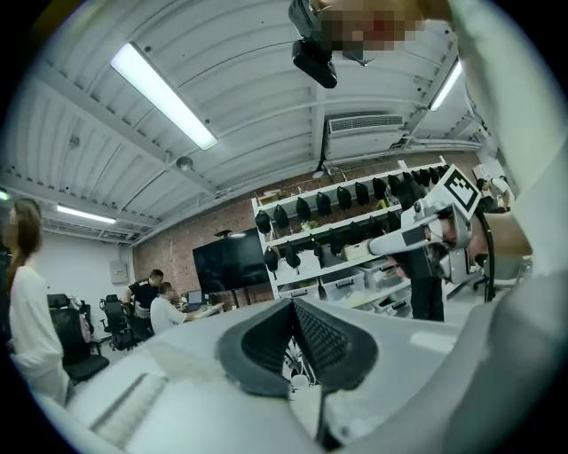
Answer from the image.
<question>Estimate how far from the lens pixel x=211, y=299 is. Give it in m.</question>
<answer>Around 1.90 m</answer>
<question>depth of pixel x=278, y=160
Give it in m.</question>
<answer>Around 2.12 m</answer>
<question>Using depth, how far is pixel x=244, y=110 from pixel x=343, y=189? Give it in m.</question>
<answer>Around 1.39 m</answer>
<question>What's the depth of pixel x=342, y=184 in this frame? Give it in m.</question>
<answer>Around 1.35 m</answer>
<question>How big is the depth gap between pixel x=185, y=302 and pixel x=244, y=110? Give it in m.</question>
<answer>Around 0.76 m</answer>
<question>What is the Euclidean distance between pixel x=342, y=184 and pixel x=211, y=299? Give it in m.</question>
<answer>Around 2.52 m</answer>
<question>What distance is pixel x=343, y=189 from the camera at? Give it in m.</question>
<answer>Around 1.31 m</answer>
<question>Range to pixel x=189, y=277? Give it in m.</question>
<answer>Around 2.16 m</answer>
